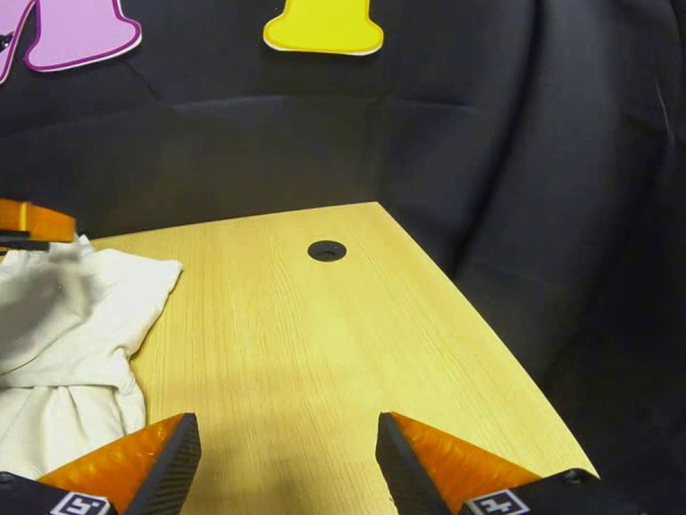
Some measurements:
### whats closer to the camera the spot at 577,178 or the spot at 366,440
For the spot at 577,178 versus the spot at 366,440, closer to the camera is the spot at 366,440.

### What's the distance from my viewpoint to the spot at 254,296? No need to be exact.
The camera sees the spot at 254,296 at a depth of 18 inches.

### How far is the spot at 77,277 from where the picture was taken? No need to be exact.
Seen from the camera, the spot at 77,277 lies at a depth of 17 inches.

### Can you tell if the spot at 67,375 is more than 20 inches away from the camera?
No

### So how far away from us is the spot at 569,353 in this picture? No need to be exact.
The distance from the camera to the spot at 569,353 comes out to 24 inches.

